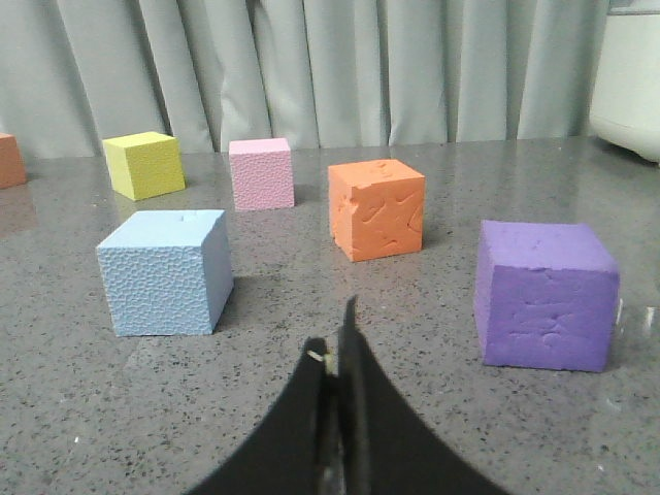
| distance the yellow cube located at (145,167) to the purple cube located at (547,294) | 44.3 cm |
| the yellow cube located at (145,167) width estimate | 8.0 cm |
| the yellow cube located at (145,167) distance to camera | 55.4 cm |
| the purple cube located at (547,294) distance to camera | 24.7 cm |
